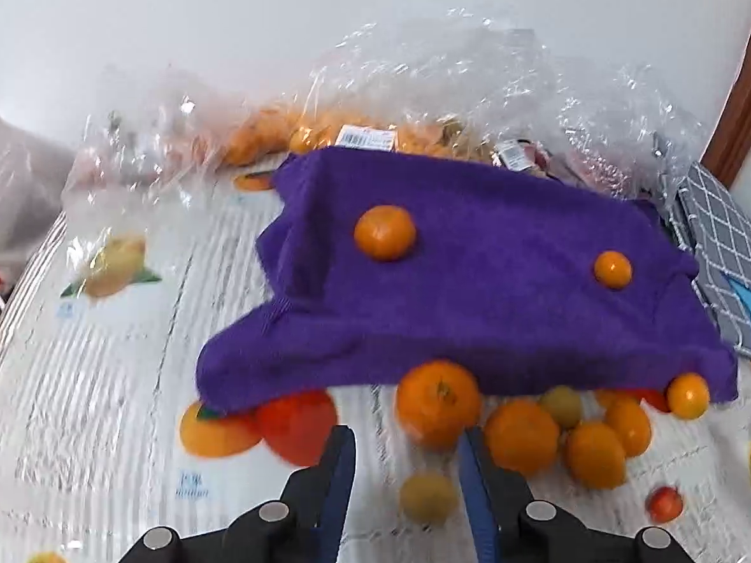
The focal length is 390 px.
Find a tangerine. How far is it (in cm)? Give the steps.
Position in the image: (438, 400)
Edges: (407, 434), (469, 372)
Apparent size = sqrt((469 - 407)^2 + (434 - 372)^2) = 88 px
Real size ≈ 4.2 cm
Distance = focal length * real size / apparent size = 390 * 4.2 / 88 = 18.6 cm
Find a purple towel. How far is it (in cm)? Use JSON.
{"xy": [495, 290], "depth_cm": 27.4}
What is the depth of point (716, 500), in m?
0.19
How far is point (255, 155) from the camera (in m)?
0.35
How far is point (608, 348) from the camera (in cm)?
21.4
